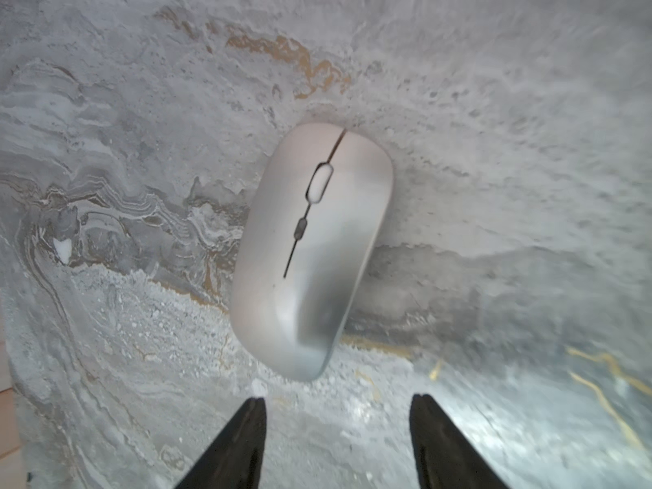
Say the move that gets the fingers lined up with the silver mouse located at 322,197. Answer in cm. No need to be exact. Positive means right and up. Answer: [-1, +6]
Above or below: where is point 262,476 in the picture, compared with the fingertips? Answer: below
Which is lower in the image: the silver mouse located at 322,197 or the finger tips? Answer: the finger tips
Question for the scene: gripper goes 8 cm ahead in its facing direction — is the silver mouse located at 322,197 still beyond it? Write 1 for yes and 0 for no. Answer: 0
